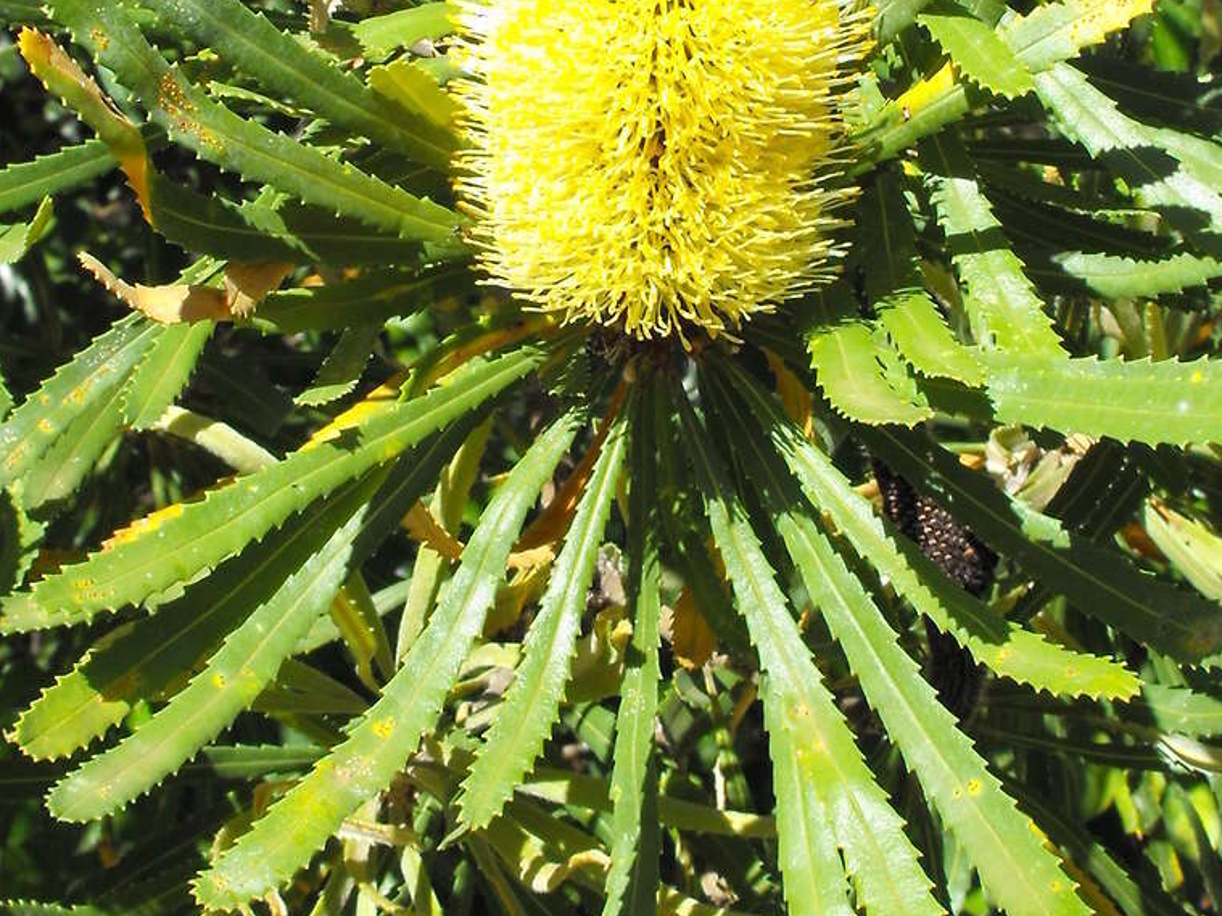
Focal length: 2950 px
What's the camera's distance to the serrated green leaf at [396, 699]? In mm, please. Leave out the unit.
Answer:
564
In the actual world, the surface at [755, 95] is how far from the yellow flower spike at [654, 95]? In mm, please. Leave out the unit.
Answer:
20
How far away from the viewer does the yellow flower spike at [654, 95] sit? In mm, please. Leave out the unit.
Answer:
576
